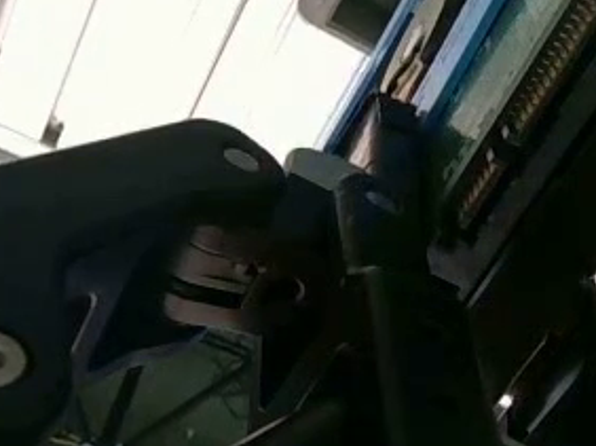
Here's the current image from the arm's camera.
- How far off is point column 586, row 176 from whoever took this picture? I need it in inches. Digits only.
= 4.4
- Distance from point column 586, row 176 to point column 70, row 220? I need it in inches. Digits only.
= 2.6
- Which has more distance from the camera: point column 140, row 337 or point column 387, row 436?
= point column 140, row 337
